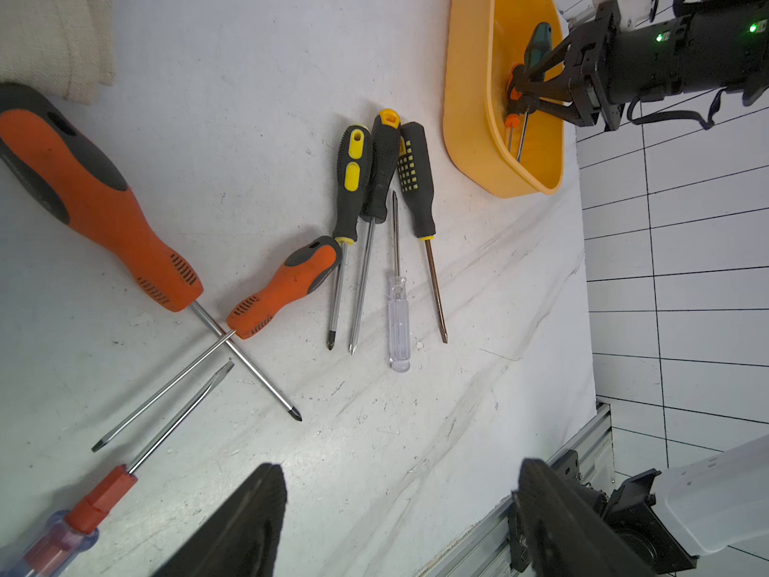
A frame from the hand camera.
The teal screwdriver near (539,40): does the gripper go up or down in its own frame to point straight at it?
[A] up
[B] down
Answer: A
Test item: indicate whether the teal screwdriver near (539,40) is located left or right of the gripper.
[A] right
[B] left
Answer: A
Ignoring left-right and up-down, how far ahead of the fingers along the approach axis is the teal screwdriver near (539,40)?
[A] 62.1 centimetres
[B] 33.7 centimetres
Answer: B
